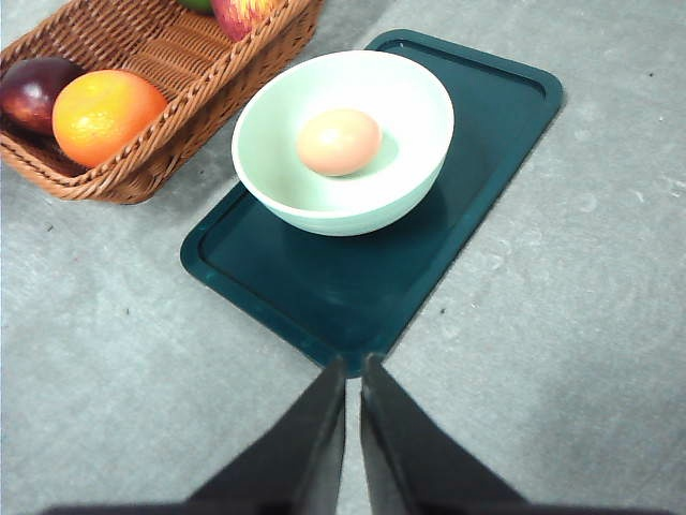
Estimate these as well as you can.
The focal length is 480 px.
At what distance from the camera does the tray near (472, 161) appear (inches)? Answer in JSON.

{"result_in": 13}

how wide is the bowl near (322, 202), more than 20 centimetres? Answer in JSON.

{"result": false}

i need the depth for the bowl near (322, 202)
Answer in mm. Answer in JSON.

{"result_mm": 325}

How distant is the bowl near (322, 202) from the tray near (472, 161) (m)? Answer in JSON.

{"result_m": 0.11}

